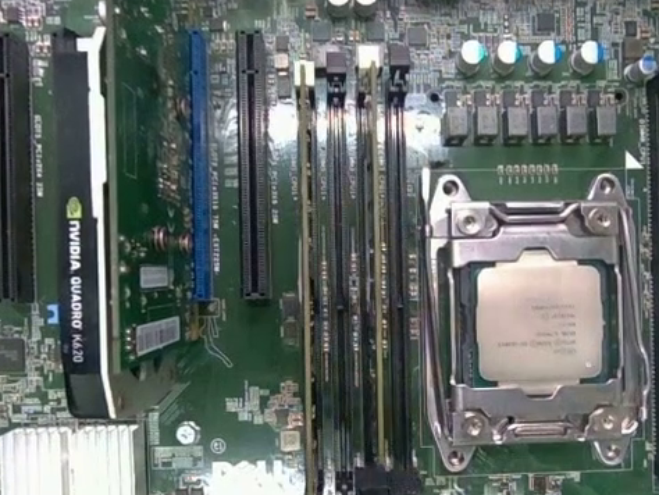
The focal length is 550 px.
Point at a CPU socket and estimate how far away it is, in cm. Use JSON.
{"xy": [537, 353], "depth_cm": 18.7}
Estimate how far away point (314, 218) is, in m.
0.190
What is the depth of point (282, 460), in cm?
19.2
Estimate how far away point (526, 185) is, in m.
0.194
